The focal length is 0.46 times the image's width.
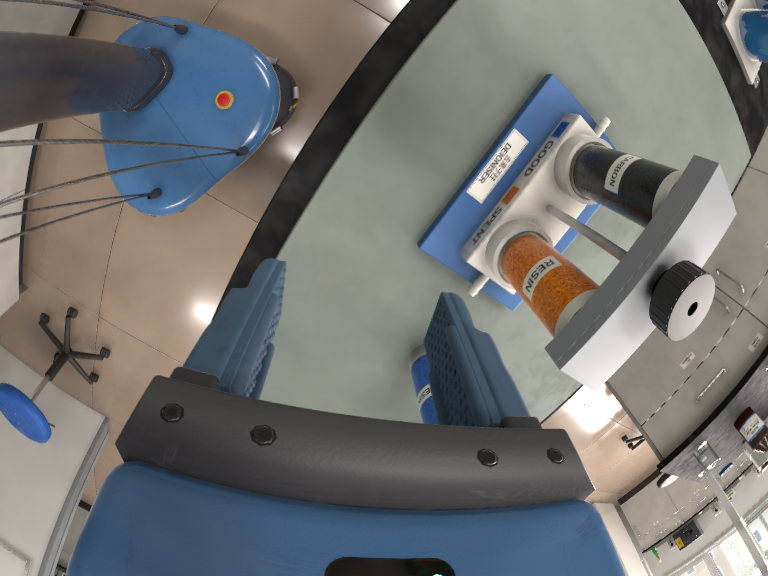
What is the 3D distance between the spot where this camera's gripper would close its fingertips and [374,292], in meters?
0.184

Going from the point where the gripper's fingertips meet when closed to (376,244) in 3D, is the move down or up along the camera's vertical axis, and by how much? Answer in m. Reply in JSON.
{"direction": "up", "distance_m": 0.046}

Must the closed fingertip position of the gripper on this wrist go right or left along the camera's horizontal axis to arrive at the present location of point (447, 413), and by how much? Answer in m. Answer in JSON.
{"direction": "right", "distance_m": 0.033}

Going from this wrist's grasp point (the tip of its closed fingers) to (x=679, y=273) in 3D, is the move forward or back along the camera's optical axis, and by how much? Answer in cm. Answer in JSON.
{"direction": "back", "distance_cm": 2.4}

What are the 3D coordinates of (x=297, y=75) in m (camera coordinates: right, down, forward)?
(-0.268, -0.659, 0.925)

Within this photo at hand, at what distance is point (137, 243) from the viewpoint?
1.116m

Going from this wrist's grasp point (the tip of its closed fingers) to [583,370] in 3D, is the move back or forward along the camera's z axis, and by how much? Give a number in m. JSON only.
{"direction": "forward", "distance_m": 0.019}

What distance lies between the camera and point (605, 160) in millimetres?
202

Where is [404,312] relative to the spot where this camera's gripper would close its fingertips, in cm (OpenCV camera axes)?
(3.2, 1.8, 19.9)

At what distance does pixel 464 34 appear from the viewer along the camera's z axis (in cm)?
22.8

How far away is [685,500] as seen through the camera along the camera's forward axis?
2.360 metres

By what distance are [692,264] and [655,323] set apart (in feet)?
0.123

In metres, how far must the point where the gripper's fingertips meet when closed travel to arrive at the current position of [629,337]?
0.154

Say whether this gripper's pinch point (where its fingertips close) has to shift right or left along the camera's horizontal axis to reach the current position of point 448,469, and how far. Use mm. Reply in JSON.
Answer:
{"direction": "right", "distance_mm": 23}

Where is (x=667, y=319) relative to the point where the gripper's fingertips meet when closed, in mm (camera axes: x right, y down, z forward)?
(150, 8, -21)

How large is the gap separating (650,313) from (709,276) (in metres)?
0.039

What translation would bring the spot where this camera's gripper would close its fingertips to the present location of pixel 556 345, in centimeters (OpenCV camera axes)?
(10.8, 2.5, 2.6)

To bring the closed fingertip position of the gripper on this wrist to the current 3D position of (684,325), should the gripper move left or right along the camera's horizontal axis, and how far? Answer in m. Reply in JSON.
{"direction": "right", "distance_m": 0.168}

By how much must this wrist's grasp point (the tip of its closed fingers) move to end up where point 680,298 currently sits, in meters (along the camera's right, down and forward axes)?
(0.153, -0.002, -0.028)

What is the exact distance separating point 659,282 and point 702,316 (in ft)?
0.131
